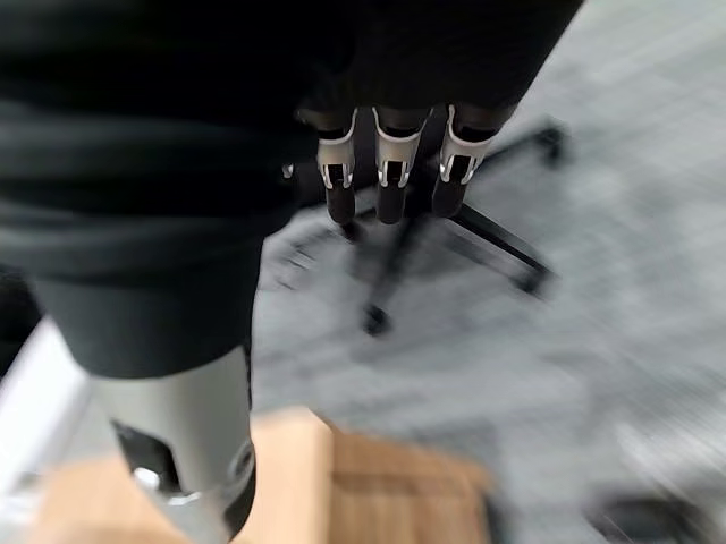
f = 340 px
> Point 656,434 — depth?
Roughly 52.8 cm from the viewpoint.
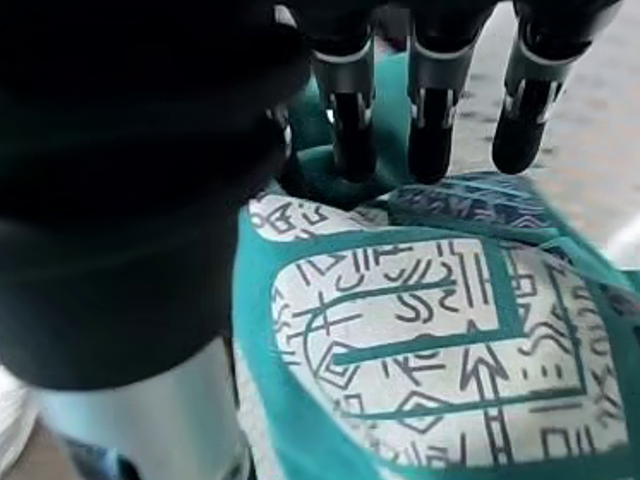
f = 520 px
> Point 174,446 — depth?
Roughly 8.1 cm from the viewpoint.
